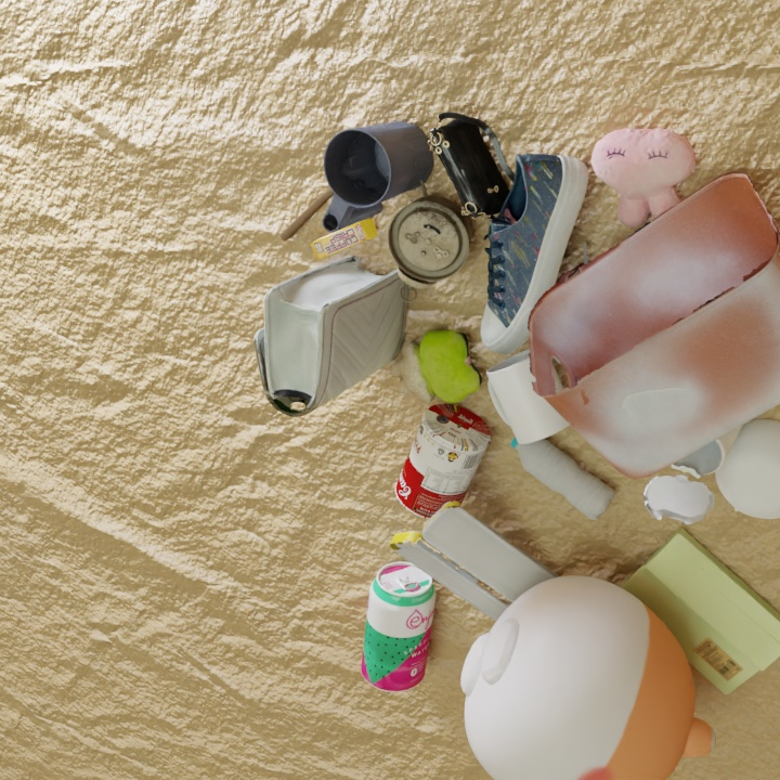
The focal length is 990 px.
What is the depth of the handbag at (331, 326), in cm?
114.6
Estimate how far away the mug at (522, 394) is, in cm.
115.6
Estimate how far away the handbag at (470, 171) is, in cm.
107.1
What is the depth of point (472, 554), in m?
1.214
